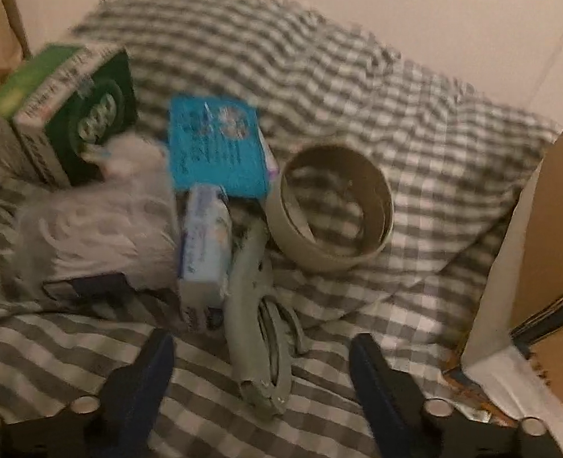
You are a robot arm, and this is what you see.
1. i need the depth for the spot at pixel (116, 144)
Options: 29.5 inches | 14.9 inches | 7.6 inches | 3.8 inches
7.6 inches
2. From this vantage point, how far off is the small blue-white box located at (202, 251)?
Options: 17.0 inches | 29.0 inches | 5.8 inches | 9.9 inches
5.8 inches
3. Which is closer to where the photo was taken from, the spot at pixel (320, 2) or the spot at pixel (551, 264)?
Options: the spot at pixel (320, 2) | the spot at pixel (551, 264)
the spot at pixel (551, 264)
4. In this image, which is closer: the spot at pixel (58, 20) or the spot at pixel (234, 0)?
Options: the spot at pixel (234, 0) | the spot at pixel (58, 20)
the spot at pixel (234, 0)
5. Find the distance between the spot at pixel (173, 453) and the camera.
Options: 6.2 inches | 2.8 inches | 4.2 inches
4.2 inches
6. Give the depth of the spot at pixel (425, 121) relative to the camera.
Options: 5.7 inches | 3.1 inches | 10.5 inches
10.5 inches
